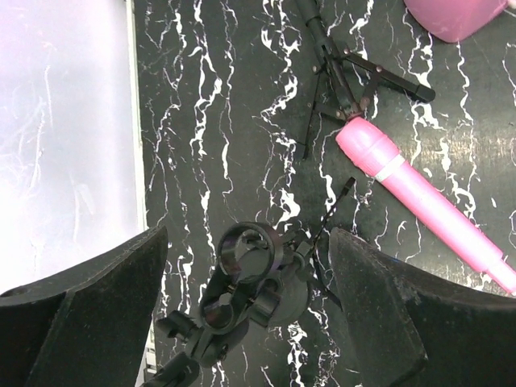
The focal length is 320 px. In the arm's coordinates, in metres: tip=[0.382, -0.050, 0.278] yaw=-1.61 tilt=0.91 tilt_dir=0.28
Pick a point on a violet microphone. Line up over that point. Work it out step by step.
Violet microphone: at (372, 151)
Going straight down, the gripper lands at: (250, 233)
Gap right in the picture ≈ 0.051 m
Gap up in the picture ≈ 0.061 m
Picture right, in the arm's axes = (cos(yaw), sin(yaw)) = (cos(-1.61), sin(-1.61)) = (-0.039, -0.999)
Picture up, in the arm's axes = (-sin(yaw), cos(yaw)) = (0.999, -0.039)
Move = gap right × picture right + gap up × picture up = 0.051 × (-0.039, -0.999) + 0.061 × (0.999, -0.039) = (0.059, -0.053) m
New position = tip + move = (0.382, -0.050) + (0.059, -0.053) = (0.441, -0.103) m
Distance to move = √(0.059² + (-0.053)²) = 0.079 m
Lined up before moving (within 0.02 m)? 0.079 ≥ 0.02, so no
